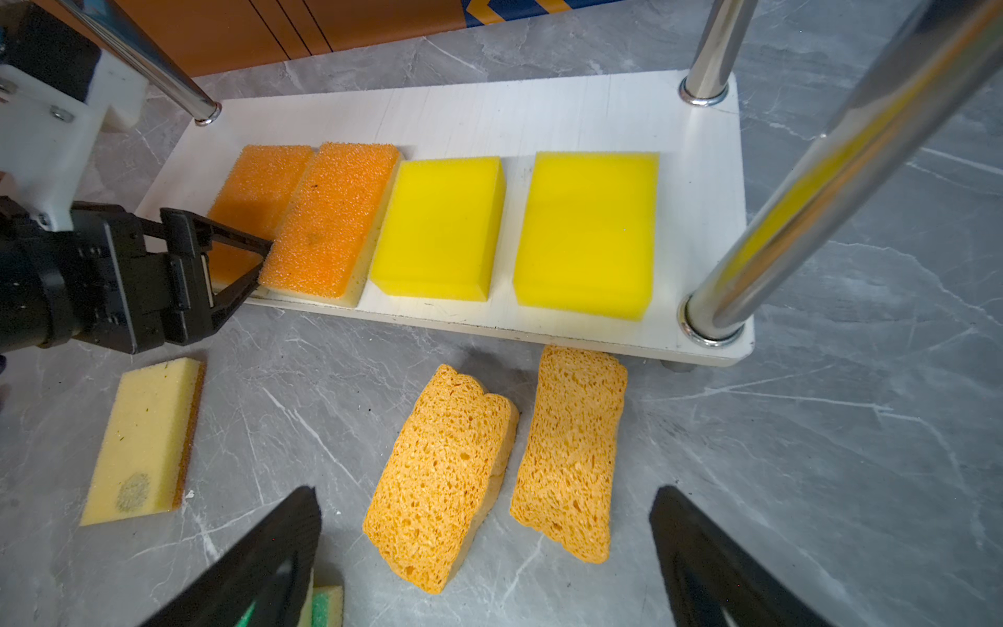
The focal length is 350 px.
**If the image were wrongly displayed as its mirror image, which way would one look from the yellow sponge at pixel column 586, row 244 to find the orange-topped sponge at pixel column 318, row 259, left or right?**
right

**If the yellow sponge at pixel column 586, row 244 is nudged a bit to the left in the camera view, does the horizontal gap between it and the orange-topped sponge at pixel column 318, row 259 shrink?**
yes

